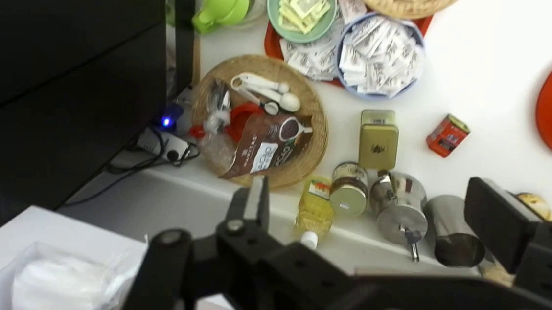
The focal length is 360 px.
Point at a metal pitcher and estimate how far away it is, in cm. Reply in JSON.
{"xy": [451, 229], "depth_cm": 69.8}
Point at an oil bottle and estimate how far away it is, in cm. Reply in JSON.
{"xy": [314, 210], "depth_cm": 73.6}
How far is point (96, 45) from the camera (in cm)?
42.3
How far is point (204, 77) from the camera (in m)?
0.708
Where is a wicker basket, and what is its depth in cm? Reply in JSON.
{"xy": [258, 63], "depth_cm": 69.3}
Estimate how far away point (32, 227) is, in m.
0.362
